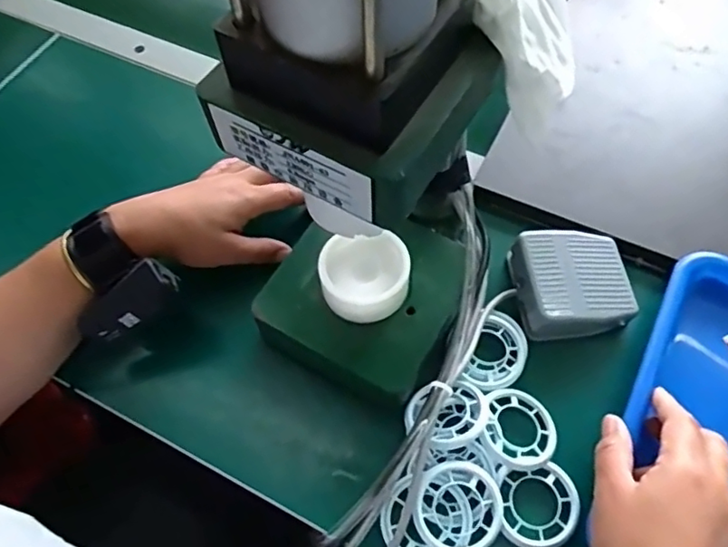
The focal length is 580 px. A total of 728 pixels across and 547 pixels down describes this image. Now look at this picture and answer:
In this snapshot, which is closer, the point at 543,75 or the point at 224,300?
the point at 543,75

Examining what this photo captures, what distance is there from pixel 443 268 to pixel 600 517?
187 mm

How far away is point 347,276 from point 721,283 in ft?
0.926

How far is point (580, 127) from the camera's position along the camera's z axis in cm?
52.1

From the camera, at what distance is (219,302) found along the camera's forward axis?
1.466 feet

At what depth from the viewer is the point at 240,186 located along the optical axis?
0.450 metres

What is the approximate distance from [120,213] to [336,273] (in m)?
0.163

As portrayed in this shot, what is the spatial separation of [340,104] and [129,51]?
19.91 inches

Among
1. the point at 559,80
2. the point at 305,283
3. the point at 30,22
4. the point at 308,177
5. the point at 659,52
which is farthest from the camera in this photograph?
the point at 30,22

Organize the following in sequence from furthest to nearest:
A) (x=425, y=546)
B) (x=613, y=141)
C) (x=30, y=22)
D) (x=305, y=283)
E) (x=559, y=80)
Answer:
(x=30, y=22) > (x=613, y=141) > (x=305, y=283) > (x=425, y=546) > (x=559, y=80)

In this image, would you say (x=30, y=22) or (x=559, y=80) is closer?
(x=559, y=80)

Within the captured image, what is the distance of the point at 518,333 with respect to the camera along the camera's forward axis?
0.430 m

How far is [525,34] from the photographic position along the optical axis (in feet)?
0.802

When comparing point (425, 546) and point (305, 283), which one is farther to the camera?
point (305, 283)

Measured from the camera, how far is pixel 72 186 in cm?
79.6

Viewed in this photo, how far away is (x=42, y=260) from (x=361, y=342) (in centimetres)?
22.7

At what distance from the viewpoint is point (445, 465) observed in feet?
1.233

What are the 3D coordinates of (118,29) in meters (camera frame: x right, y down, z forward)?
(-0.261, -0.259, 0.616)

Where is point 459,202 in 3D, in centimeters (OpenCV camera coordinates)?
(7.2, -5.4, 43.7)

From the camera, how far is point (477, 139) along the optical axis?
61.6 centimetres

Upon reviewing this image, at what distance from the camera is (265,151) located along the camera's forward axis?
0.768 feet

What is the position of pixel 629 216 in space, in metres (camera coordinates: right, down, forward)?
(0.215, -0.046, 0.470)

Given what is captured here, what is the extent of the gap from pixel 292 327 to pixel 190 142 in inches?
17.03
